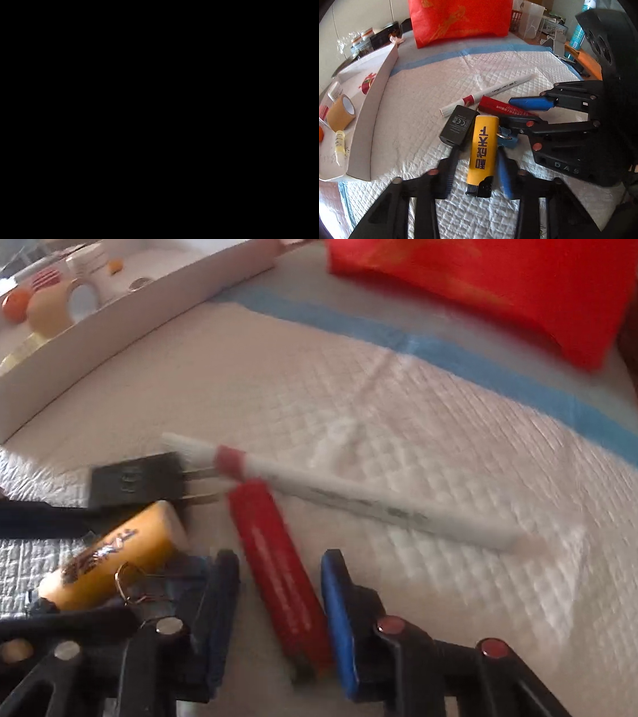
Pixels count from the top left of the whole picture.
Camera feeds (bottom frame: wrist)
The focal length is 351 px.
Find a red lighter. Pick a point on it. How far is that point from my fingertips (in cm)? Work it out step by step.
Where the fingertips would meet: at (282, 563), depth: about 12.9 cm
Red lighter: at (282, 584), depth: about 11.2 cm
Ahead = object depth - fingertip depth = 11.2 - 12.9 = -1.7 cm
Right of the fingertips: about 0.0 cm
Down from the fingertips: about 0.2 cm
Total distance = sqrt(ahead^2 + right^2 + down^2) = sqrt((-1.7)^2 + 0.0^2 + 0.2^2) = 1.7 cm
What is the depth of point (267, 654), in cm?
10.8
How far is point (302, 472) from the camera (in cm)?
15.0
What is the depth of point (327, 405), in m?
0.179
